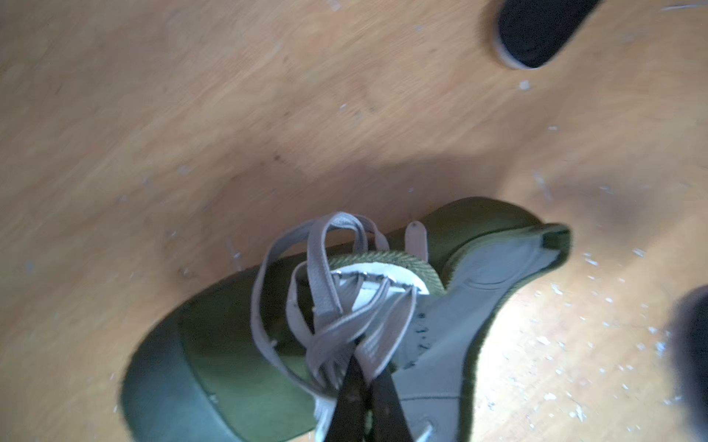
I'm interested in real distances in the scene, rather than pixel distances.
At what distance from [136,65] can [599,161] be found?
409 millimetres

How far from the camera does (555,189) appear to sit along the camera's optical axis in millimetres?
228

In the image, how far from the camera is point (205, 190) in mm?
203

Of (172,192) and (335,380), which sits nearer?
(335,380)

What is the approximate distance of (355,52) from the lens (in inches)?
8.34

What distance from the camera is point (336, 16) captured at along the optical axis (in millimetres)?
210

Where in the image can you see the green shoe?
[237,344]

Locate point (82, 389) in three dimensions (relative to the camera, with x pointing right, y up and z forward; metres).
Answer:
(-0.222, -0.124, 0.197)

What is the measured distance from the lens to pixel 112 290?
0.198 metres

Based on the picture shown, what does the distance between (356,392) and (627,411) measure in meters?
0.328

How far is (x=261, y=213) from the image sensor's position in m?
0.207

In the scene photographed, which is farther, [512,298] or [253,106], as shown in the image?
[512,298]

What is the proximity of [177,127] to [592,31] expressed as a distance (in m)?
0.375

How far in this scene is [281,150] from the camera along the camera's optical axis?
208 millimetres

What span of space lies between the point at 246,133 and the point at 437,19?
0.190 meters

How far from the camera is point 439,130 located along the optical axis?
21.9cm

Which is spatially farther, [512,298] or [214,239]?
[512,298]

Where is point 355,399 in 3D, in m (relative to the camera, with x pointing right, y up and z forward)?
(-0.002, -0.046, 0.069)
